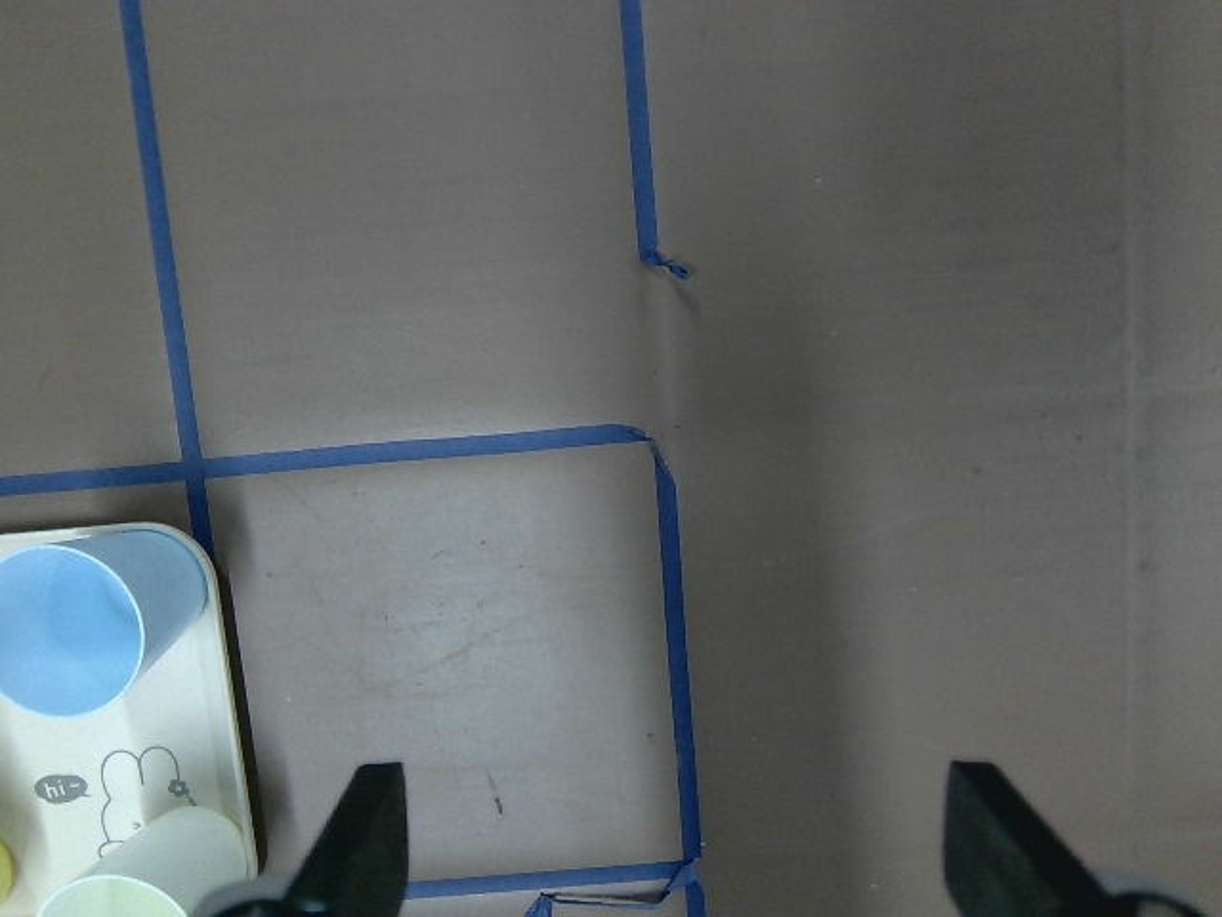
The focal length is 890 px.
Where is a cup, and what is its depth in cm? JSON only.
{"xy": [96, 606], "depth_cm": 45.0}
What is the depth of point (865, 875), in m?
0.481
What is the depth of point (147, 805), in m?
0.476
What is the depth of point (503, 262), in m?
0.440
